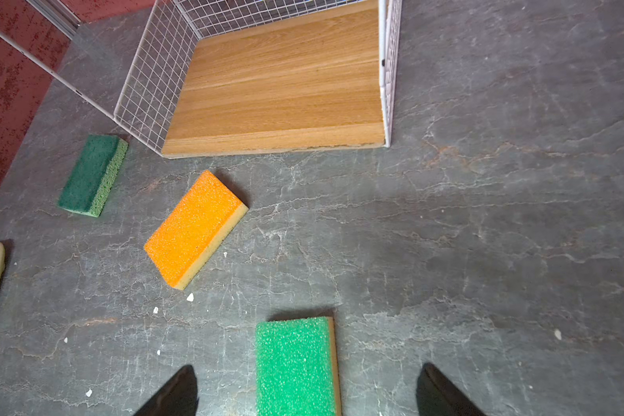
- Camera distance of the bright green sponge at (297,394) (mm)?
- Its depth is about 215 mm.
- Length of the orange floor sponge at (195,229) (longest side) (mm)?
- Around 115 mm long.
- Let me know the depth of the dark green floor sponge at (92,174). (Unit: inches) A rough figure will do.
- 15 in from the camera.
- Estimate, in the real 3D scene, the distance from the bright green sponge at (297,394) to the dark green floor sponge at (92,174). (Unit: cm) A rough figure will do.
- Straight line: 40 cm.
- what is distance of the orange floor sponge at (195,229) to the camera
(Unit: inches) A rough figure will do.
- The orange floor sponge at (195,229) sits about 12 in away.
